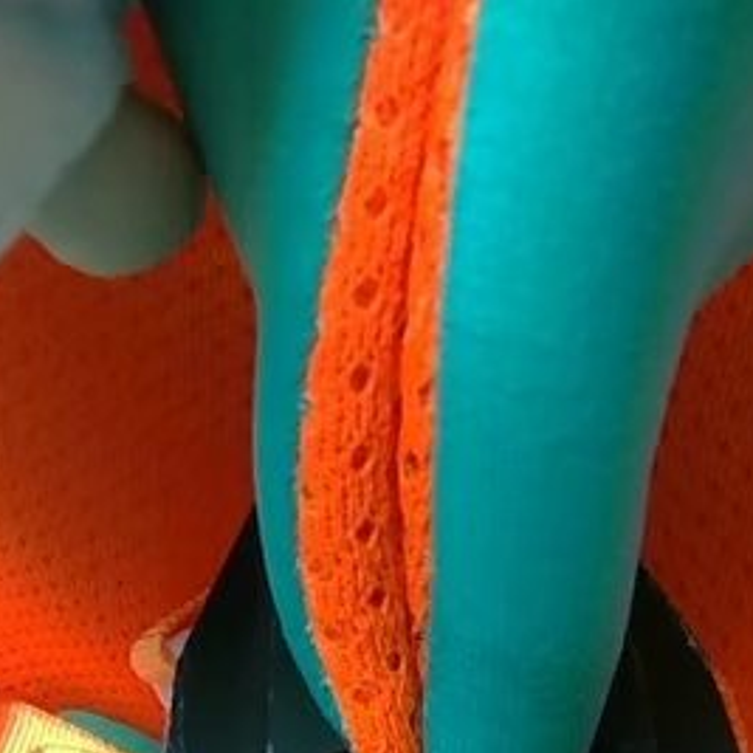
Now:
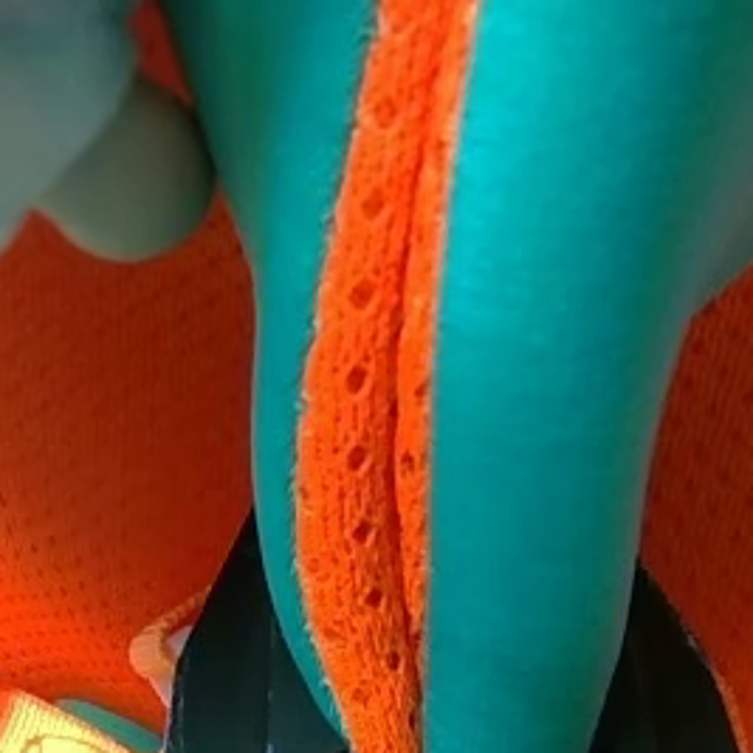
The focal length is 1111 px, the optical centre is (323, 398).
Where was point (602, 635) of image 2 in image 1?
on the gripper
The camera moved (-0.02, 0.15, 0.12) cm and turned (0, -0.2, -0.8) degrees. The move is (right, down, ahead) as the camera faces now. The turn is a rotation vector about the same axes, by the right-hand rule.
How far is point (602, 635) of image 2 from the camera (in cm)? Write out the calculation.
Match in image 1: it moves with the camera, so can't triangulate
Depth by eye ≈ 7.1 cm
